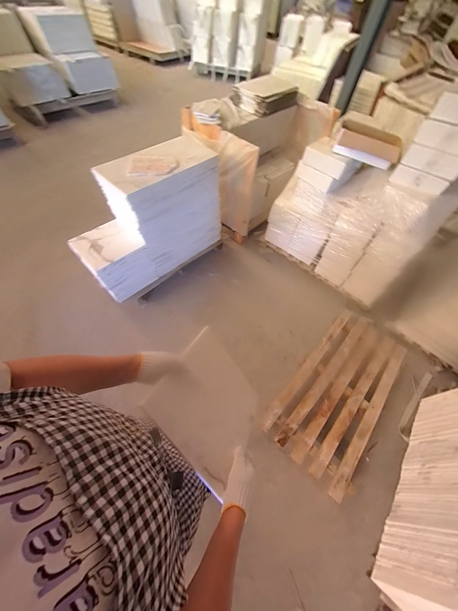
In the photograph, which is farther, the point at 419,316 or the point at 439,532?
the point at 419,316

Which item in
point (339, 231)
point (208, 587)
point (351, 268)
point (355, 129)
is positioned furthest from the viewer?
point (351, 268)

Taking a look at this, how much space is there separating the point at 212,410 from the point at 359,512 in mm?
1088

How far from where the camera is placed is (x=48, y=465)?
0.602 feet

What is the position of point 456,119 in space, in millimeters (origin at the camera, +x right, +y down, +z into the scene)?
(909, -743, 833)

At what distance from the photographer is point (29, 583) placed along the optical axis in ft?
0.435

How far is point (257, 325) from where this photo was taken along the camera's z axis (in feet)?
4.487

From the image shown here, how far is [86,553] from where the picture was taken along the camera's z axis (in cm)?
15.8

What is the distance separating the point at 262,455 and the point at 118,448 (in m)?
1.072

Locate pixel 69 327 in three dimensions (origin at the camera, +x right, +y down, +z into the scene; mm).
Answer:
(-997, 137, 1304)

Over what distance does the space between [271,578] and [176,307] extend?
1401 millimetres

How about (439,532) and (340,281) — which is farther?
(340,281)

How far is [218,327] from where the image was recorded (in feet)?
4.600

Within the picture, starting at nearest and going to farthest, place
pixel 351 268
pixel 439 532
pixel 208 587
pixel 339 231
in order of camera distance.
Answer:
1. pixel 208 587
2. pixel 439 532
3. pixel 339 231
4. pixel 351 268

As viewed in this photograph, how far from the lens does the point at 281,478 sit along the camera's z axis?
1.023 metres

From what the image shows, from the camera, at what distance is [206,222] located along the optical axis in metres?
1.394

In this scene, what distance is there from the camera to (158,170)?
1024 mm

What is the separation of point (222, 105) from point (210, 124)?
24.2 centimetres

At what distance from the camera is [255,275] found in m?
1.652

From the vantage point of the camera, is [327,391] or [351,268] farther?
[351,268]

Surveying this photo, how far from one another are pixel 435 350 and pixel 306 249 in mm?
1045

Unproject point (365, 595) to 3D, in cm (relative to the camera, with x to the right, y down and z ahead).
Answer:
(56.6, 120.2, 86.7)

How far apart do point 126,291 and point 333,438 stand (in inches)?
56.27
